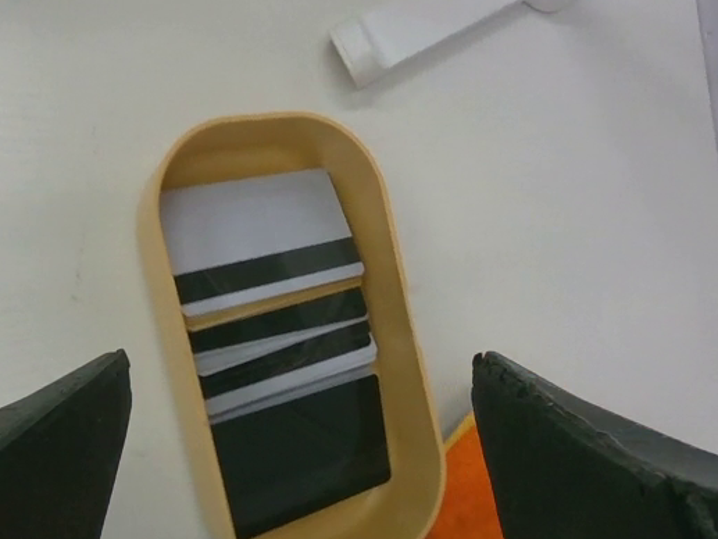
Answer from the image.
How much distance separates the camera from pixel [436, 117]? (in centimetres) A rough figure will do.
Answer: 34
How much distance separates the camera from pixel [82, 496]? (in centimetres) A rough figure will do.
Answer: 11
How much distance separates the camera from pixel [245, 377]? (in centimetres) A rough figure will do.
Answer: 24
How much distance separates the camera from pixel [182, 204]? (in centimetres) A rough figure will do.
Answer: 24
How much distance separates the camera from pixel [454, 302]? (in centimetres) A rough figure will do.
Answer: 33
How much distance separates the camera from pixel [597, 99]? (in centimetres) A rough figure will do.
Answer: 42
